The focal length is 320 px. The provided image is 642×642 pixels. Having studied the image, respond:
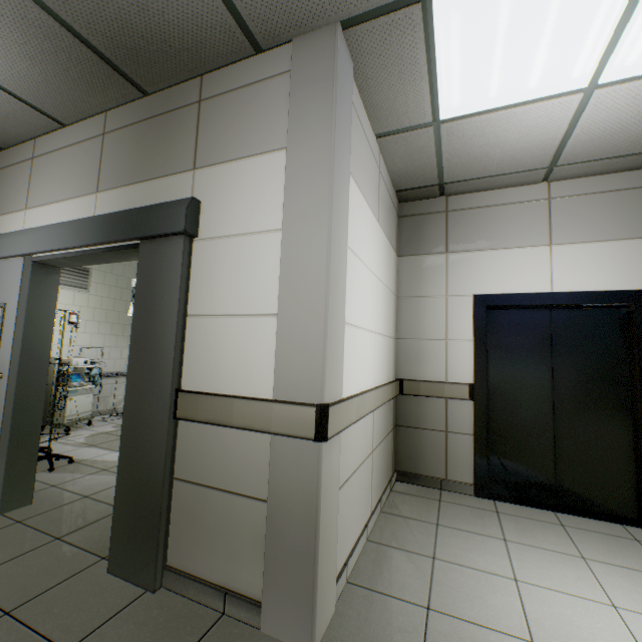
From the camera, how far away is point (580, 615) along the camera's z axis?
1.81m

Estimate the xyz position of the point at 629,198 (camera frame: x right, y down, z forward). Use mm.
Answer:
(2986, -1190, 3107)

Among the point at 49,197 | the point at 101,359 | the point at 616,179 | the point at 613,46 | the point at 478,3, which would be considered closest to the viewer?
the point at 478,3

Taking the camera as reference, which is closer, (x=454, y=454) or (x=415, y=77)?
(x=415, y=77)

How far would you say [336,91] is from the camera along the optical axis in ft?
5.91

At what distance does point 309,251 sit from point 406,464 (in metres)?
2.93

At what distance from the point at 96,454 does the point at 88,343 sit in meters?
2.87

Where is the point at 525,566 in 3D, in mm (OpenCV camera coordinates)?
(1411, 1695, 2219)

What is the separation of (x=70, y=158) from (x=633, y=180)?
5.19m

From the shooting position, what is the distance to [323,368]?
1644 mm

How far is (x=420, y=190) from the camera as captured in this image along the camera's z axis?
364cm

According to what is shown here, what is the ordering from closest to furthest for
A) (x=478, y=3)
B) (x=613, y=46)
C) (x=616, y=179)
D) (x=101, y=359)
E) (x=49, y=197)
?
1. (x=478, y=3)
2. (x=613, y=46)
3. (x=49, y=197)
4. (x=616, y=179)
5. (x=101, y=359)

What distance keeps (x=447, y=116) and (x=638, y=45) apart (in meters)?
1.08

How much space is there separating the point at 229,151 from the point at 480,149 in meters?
2.25

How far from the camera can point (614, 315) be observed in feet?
10.3

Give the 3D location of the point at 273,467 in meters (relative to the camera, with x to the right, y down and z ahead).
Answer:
(-0.25, 0.77, 1.69)

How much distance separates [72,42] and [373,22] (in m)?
1.88

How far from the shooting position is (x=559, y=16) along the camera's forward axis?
176cm

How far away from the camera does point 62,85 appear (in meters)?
2.37

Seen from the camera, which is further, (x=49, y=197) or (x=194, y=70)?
(x=49, y=197)

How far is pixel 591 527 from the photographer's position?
2.79 m

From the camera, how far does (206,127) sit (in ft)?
7.16

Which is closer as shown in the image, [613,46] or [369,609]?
[369,609]
